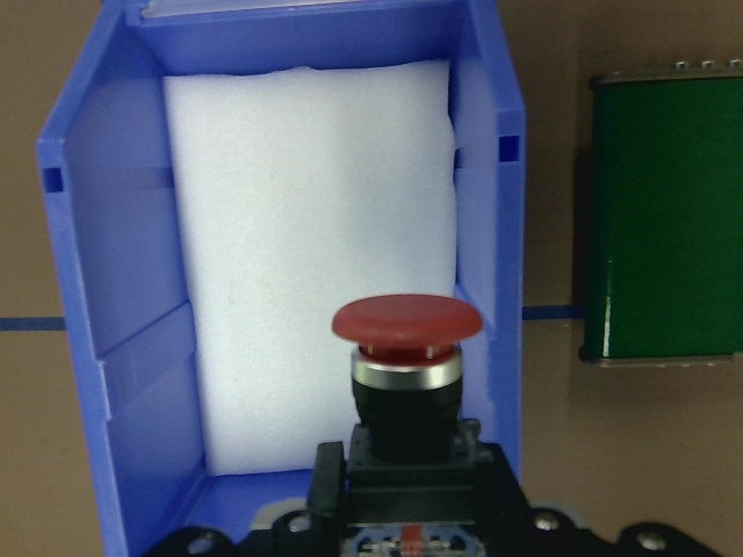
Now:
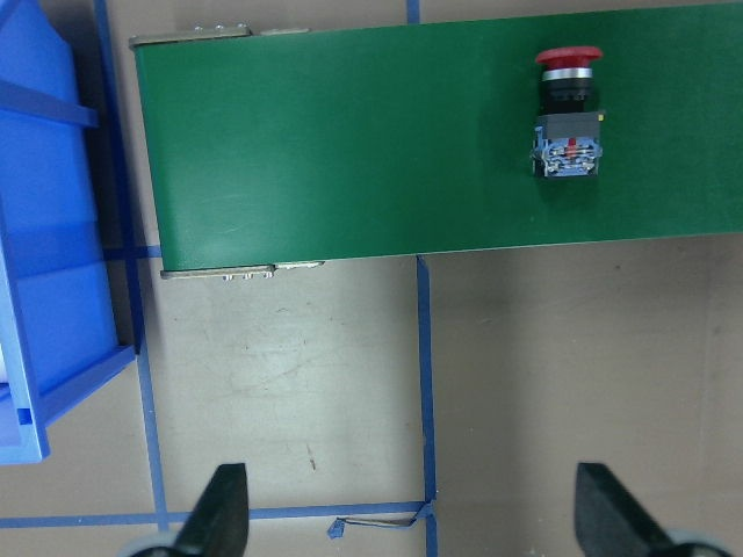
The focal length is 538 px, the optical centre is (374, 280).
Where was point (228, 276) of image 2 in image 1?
[661, 366]
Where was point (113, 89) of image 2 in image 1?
hidden
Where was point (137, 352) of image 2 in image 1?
hidden
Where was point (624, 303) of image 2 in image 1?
out of view
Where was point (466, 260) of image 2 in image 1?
out of view
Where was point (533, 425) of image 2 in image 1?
out of view
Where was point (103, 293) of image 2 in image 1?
hidden
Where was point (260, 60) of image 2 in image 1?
out of view
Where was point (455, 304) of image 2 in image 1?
out of view
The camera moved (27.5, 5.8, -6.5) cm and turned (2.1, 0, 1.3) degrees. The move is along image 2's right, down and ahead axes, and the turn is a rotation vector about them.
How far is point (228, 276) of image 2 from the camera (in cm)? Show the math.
In image 1: (661, 366)
Lens distortion: small
Without the rotation = (661, 366) rotated by (-2.1, 0, -1.3) degrees = (665, 380)
Shift in x = 665 - 228 = 437 px
Pixels from centre = 665 - 374 = 291 px
Depth = (focal length * move right - pixels from centre * move ahead) / shift = (538 * 27.5 - 291 * (-6.5)) / 437 = (14795 - (-1891.5)) / 437 = 16686.5 / 437 = 38.2 cm
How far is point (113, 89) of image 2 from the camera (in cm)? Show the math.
In image 1: hidden, so can't triangulate
Depth by eye: about 42.1 cm
